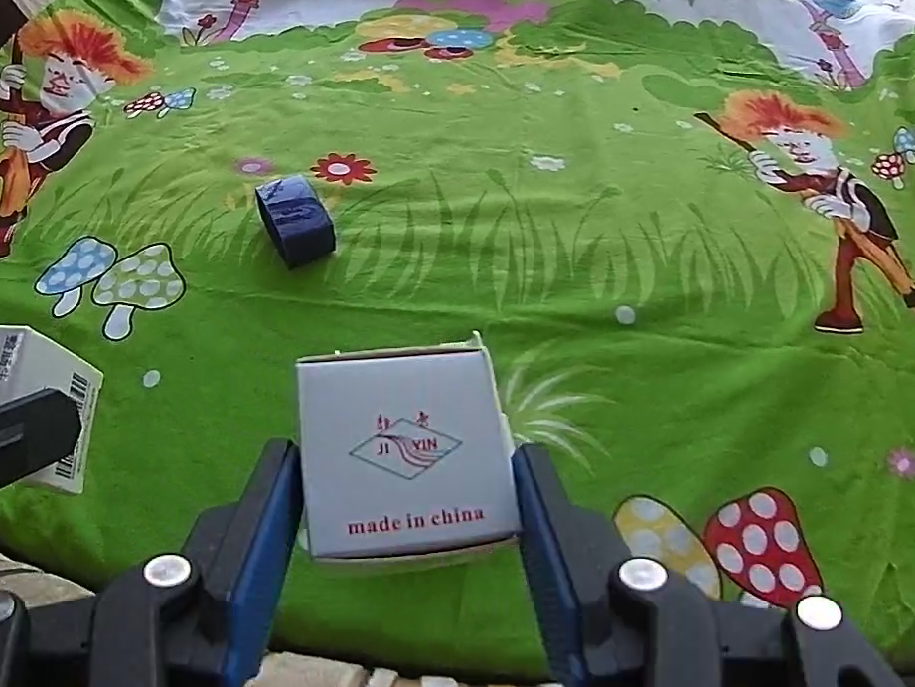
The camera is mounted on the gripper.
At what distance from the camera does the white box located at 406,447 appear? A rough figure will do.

The depth is 0.11 m.

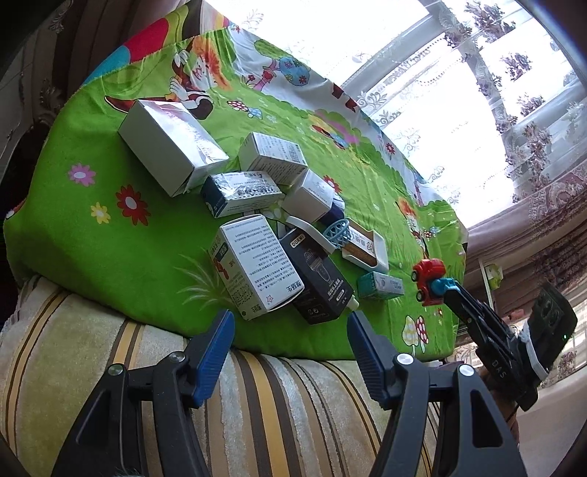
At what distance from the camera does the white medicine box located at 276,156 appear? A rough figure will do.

The depth is 0.22 m.

